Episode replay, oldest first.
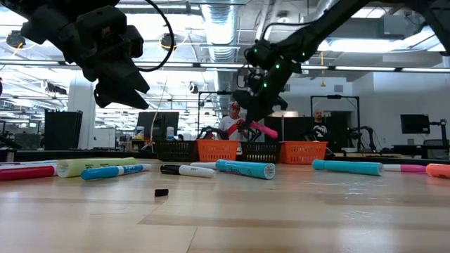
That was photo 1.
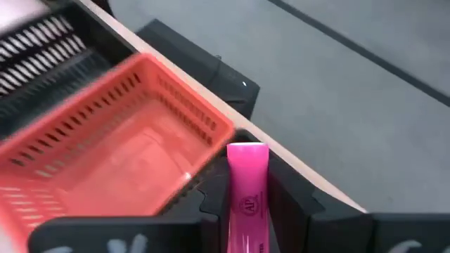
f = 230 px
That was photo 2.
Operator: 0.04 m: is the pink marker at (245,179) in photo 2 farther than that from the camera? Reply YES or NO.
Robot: YES
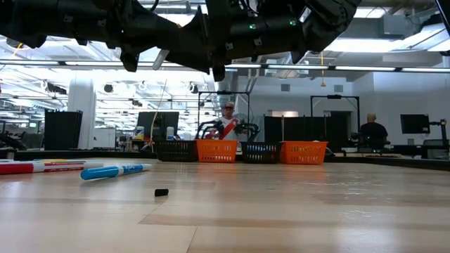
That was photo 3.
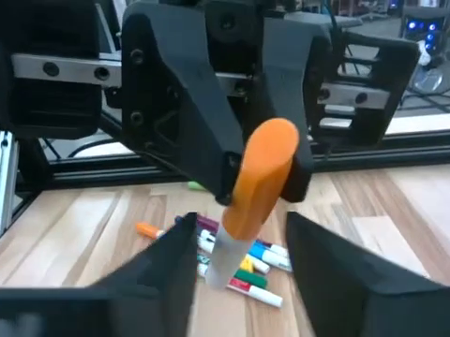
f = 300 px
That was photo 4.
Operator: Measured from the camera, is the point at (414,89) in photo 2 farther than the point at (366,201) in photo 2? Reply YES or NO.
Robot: YES
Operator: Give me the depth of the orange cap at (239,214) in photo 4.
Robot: ~0.078 m
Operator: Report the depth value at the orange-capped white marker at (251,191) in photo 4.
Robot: ~0.071 m
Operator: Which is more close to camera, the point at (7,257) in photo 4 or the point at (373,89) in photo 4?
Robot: the point at (373,89) in photo 4
